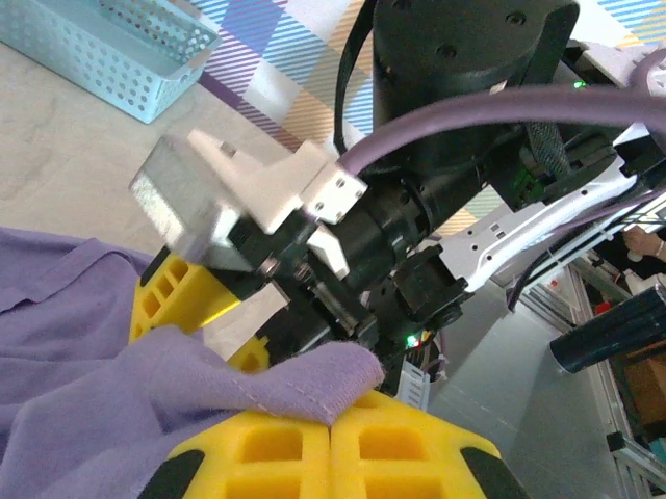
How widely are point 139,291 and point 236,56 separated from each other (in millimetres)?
652

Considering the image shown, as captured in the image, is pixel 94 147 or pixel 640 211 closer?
pixel 94 147

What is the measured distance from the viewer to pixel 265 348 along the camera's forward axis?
0.554 ft

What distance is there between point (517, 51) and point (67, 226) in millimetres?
433

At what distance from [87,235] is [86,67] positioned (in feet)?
0.81

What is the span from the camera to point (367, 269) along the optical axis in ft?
0.64

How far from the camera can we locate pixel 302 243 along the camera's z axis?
143mm

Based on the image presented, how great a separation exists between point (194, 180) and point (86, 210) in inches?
15.13

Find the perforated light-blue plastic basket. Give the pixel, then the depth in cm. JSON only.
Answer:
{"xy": [100, 47], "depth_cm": 49.1}

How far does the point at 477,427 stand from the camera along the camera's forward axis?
545mm

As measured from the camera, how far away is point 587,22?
0.57 m

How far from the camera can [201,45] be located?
0.67 metres

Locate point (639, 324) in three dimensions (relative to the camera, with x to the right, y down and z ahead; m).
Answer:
(0.513, 0.121, 0.664)

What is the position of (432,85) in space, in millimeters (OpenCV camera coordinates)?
(35, -54, 134)

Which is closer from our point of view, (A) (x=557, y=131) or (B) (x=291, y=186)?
(B) (x=291, y=186)

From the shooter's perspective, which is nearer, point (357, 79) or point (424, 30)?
point (424, 30)

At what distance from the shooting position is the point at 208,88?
78.4 cm

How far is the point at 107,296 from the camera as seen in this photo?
354 millimetres
